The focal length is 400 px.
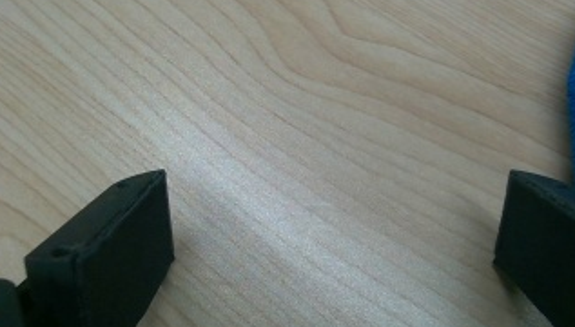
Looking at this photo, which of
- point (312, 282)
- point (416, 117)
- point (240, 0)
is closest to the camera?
point (312, 282)

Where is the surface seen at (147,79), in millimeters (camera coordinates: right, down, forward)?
(-46, -28, 131)

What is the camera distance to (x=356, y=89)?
0.13m

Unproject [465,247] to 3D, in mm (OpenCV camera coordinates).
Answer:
(46, 22, 100)

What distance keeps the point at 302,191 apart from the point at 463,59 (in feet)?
0.24

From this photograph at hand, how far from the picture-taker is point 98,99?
128 millimetres

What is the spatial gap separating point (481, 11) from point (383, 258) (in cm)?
10.0

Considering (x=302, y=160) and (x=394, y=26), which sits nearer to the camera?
(x=302, y=160)

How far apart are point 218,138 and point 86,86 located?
50 millimetres

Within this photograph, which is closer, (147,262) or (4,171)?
(147,262)

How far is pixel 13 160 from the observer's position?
0.12 m

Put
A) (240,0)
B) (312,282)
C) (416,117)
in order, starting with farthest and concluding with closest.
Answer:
(240,0) → (416,117) → (312,282)

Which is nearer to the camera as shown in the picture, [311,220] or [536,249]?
[536,249]

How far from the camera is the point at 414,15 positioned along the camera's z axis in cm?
14.1

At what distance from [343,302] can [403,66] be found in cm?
7.8

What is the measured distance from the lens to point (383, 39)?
0.445ft

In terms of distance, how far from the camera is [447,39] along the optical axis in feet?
0.44

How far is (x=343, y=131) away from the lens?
0.12 metres

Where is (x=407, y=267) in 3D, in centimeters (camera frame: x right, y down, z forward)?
(3.0, 2.6, 9.8)

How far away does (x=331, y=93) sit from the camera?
0.12 meters

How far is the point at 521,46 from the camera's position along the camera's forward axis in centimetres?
13.2

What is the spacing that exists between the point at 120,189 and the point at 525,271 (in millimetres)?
83

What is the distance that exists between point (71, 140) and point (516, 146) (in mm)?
133
